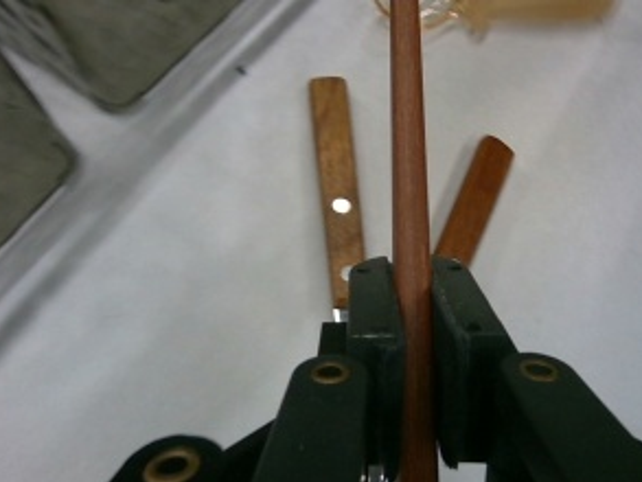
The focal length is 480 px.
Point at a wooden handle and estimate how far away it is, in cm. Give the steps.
Location: (489, 167)
Edge pixels: (458, 192), (494, 208)
Apparent size = √((494 − 458)² + (208 − 192)²) = 39 px
True size ≈ 1.6 cm
Depth = focal length × true size / apparent size = 480 × 1.6 / 39 = 19.7 cm
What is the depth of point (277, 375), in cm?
16.4
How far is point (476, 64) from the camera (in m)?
0.224
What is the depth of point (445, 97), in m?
0.214
